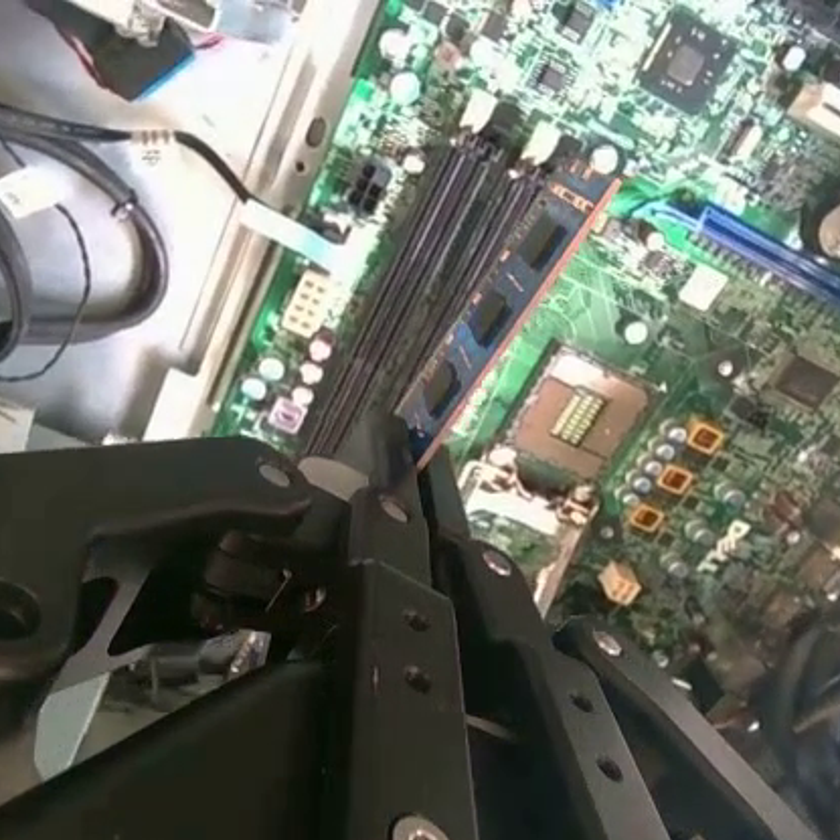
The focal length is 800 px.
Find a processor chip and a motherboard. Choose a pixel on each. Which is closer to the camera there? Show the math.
Processor chip: at (685, 65), depth ≈ 23.6 cm
Motherboard: at (666, 258), depth ≈ 26.2 cm
Compare the depths: 23.6 < 26.2
Answer: processor chip
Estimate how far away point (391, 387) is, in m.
0.277
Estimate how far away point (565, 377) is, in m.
0.281
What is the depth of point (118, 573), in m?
0.087
